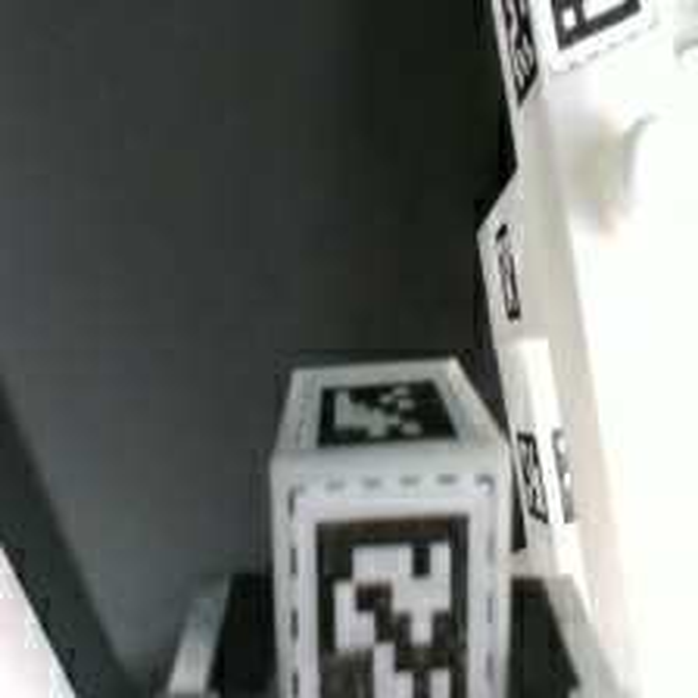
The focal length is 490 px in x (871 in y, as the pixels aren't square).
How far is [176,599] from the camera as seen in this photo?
26.8 cm

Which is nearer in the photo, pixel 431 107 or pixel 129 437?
pixel 431 107

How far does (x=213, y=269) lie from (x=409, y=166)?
8.9cm

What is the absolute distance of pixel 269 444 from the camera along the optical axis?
244 mm

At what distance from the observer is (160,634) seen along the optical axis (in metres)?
0.274

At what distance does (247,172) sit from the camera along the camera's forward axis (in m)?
0.205

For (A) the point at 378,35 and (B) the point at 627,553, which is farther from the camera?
(A) the point at 378,35

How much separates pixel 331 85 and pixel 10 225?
13.7 cm

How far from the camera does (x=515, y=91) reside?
141 millimetres

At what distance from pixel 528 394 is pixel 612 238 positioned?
7.5cm

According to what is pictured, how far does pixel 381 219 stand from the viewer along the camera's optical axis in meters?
0.215

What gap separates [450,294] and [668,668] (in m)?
0.120

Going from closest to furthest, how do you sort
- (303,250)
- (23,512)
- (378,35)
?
(378,35), (303,250), (23,512)

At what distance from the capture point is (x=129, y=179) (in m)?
0.203

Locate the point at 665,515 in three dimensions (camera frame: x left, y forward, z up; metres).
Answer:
(-0.084, 0.133, -0.026)

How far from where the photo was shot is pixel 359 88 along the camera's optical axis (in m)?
0.199

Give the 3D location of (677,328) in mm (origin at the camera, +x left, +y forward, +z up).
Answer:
(-79, 120, 2)

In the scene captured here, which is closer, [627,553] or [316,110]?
[627,553]

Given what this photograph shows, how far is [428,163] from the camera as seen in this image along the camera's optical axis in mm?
209

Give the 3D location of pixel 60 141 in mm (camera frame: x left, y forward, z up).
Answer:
(117, 197, 45)

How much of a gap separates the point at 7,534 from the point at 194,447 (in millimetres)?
101

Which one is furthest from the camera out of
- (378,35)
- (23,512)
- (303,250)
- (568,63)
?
(23,512)
